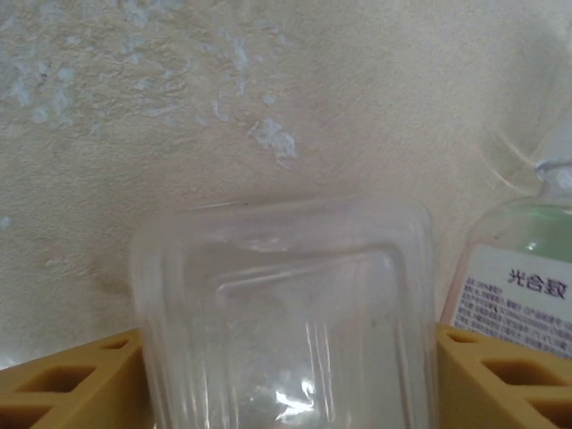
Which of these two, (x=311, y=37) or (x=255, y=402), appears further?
(x=311, y=37)

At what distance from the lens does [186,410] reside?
0.07m

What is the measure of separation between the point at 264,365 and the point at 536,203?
4.03 inches

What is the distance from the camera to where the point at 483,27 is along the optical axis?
133 millimetres

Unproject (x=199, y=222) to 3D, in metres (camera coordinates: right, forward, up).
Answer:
(-0.024, 0.102, -0.003)

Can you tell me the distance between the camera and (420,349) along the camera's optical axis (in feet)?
0.28

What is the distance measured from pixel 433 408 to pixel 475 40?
12.9 centimetres

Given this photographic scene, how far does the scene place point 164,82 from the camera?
0.324ft

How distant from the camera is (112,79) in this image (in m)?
0.09

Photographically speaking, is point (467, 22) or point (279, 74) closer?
point (279, 74)

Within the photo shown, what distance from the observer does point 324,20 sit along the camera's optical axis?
11.2cm

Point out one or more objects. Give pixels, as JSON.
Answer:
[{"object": "clear bottle", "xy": [286, 313]}]

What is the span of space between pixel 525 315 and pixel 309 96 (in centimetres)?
9.6

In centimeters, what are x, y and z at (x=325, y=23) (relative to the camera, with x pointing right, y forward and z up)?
(1.4, 11.2, 6.1)

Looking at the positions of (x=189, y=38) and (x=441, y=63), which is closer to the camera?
(x=189, y=38)

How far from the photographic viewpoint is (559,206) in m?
0.11

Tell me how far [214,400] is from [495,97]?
147 millimetres

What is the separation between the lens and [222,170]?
10.7 cm
